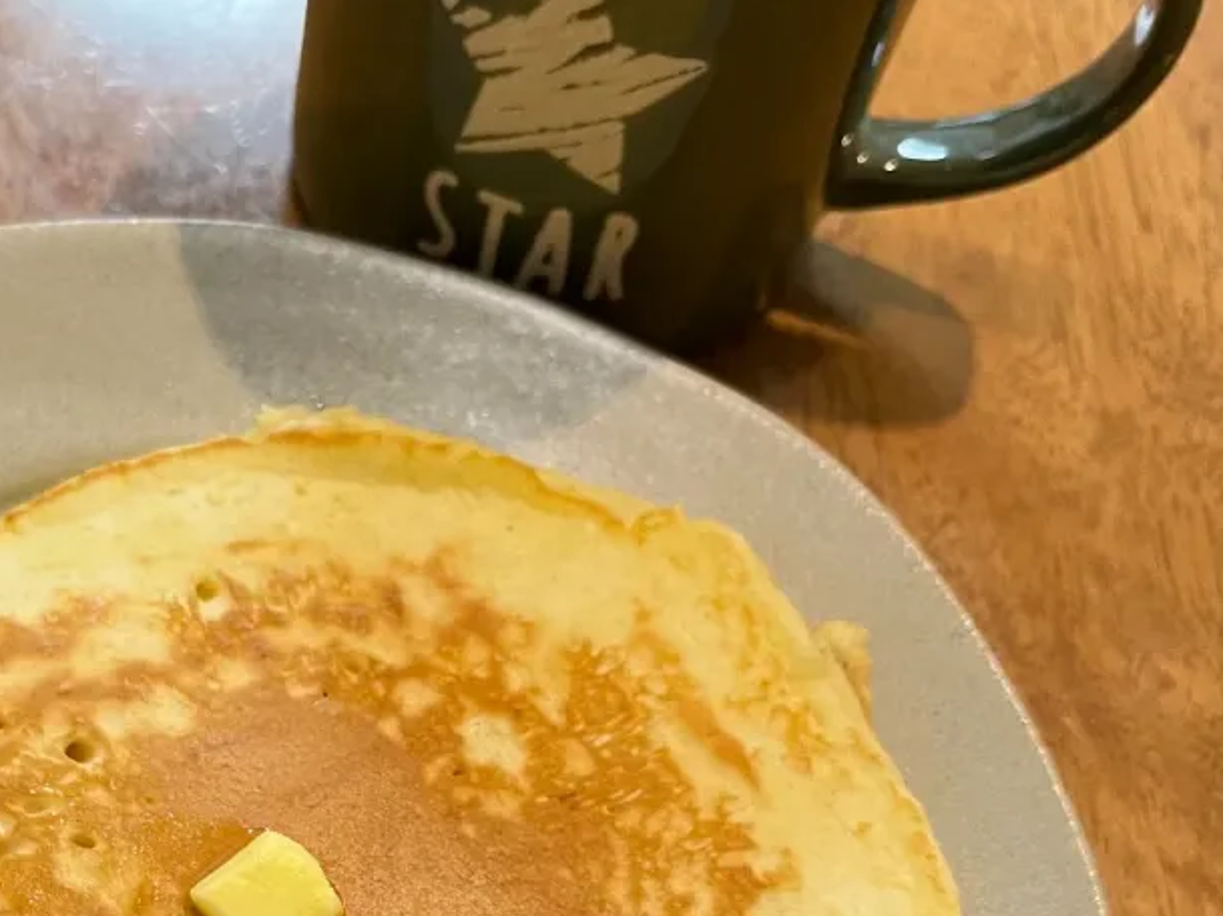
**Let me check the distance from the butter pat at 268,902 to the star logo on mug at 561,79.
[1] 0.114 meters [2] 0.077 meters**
[1] 0.114 meters

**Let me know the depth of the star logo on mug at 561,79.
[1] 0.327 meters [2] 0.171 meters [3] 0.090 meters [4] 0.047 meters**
[1] 0.327 meters

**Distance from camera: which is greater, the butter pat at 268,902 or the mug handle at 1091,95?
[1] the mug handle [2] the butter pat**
[1] the mug handle

